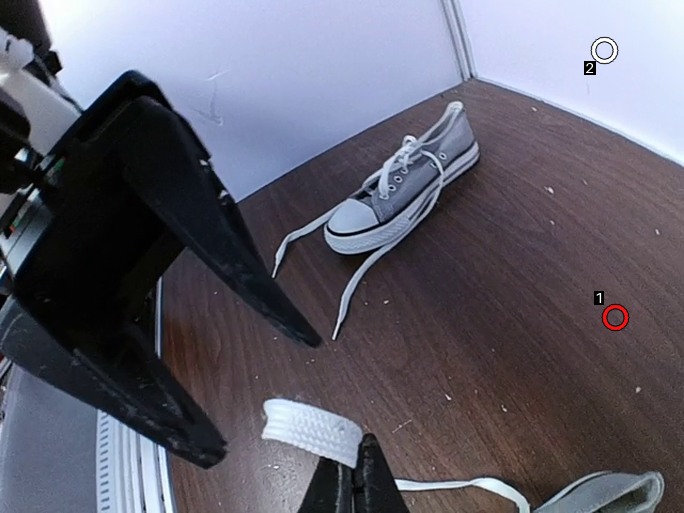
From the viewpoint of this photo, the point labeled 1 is 25.3 centimeters away.
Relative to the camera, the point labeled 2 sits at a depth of 36.5 centimeters.
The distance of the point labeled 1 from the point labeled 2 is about 38.4 centimeters.
